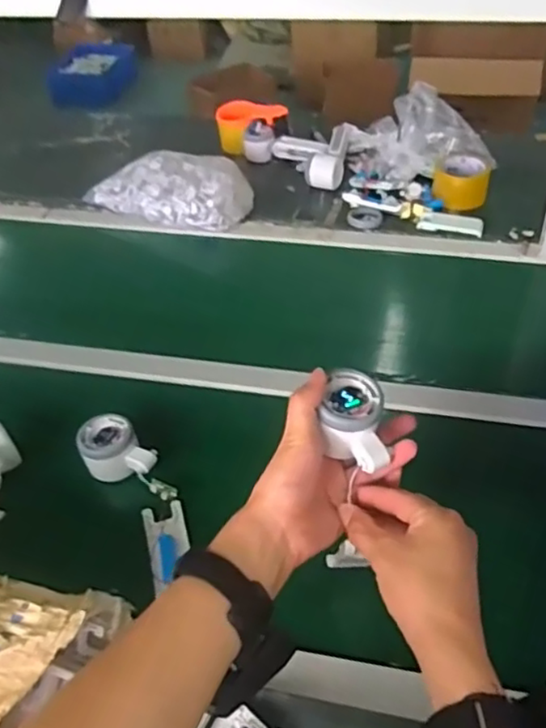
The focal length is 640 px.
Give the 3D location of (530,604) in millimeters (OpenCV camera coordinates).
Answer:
(249, 232, 589)

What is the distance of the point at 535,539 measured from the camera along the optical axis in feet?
2.005

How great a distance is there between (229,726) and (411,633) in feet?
0.653

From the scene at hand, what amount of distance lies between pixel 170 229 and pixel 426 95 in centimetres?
54.0

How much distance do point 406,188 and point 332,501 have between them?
2.622 feet

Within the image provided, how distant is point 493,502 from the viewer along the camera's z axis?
0.633 m

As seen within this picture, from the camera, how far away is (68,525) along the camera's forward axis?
723mm

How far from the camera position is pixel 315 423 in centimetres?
48.2

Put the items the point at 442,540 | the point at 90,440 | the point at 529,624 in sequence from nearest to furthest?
the point at 442,540 < the point at 529,624 < the point at 90,440

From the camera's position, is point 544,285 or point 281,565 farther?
point 544,285

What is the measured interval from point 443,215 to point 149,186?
528mm

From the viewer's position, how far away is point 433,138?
4.018 ft

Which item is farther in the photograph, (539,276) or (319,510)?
(539,276)

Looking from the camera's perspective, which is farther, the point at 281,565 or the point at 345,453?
the point at 345,453

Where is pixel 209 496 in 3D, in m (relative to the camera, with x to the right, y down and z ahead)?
(-0.069, 0.149, 0.726)

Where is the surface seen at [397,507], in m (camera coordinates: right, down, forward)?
(0.094, 0.107, 0.466)

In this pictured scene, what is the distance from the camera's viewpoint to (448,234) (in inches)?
41.63

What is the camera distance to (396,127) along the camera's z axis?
1222 millimetres

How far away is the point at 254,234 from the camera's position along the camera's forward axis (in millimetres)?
1125

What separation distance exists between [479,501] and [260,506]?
11.20 inches

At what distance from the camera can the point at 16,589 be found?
1.721ft

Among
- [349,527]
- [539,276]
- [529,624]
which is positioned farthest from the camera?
[539,276]

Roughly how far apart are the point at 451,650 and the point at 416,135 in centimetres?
105.8
